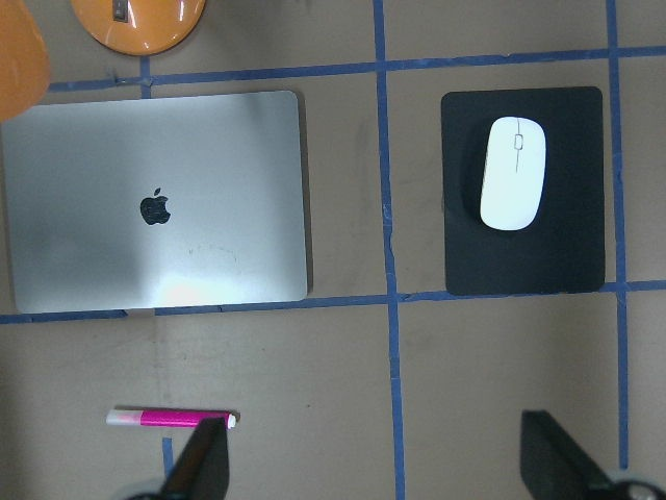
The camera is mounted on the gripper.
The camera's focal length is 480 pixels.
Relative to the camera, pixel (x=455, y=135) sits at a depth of 0.49 metres.
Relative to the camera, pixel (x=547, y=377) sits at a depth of 0.50 metres.
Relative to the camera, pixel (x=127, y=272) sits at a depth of 0.50 metres.
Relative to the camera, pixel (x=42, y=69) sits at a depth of 0.29 metres.
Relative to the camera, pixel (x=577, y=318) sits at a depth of 0.50 metres.
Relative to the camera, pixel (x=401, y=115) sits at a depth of 0.49 metres.
